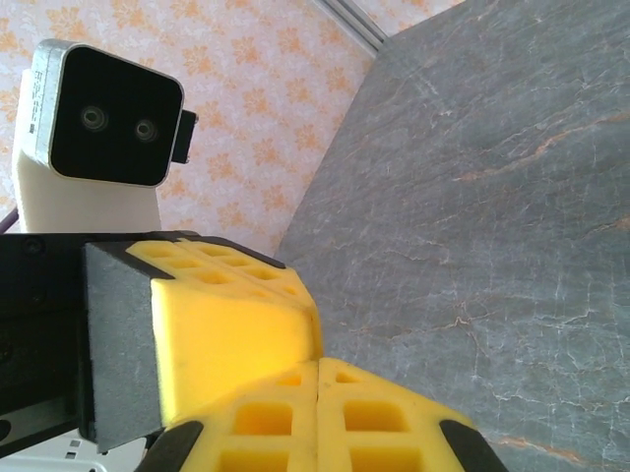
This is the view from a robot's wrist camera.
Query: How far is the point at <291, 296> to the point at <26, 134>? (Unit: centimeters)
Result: ~10.6 centimeters
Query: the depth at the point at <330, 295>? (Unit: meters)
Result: ~0.532 meters
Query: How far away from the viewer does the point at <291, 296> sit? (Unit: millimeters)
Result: ~100 millimeters
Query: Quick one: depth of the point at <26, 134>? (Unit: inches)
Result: ~5.0 inches
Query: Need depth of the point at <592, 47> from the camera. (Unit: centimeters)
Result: ~36.9 centimeters
